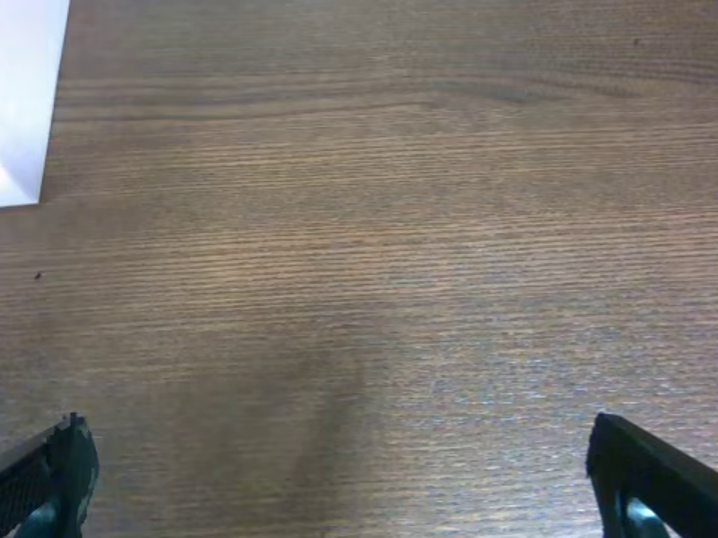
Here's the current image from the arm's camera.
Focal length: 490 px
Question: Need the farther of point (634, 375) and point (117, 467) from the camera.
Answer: point (634, 375)

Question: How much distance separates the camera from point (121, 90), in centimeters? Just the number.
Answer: 22.9

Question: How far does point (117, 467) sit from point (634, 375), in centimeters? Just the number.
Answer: 18.5

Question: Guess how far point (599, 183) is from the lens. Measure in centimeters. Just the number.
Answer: 22.1

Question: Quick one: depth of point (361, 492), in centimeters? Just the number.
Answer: 15.9

